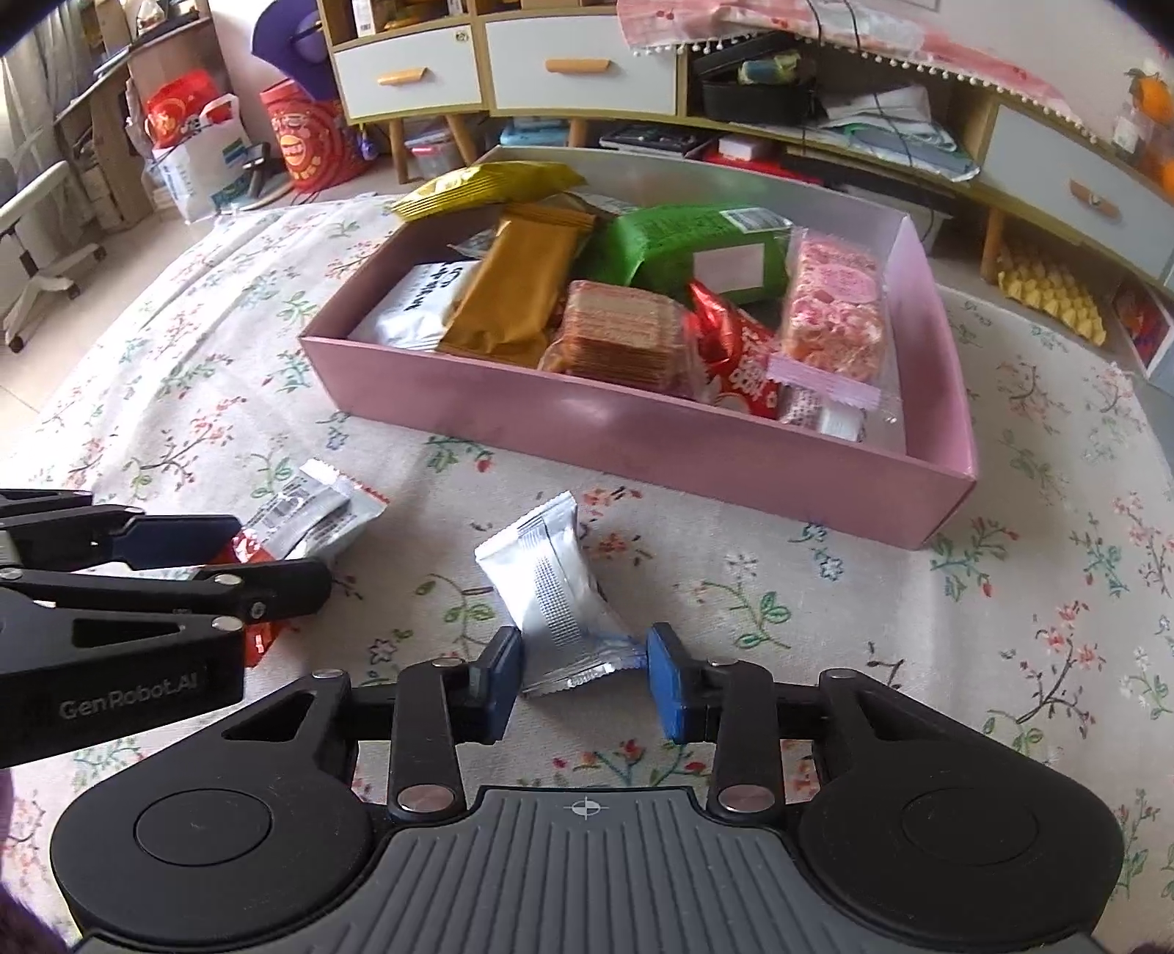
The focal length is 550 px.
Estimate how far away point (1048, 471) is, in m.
0.189
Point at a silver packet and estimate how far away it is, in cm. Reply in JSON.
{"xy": [558, 580], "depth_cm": 13.9}
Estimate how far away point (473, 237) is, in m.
0.220
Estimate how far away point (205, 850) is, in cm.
3.9
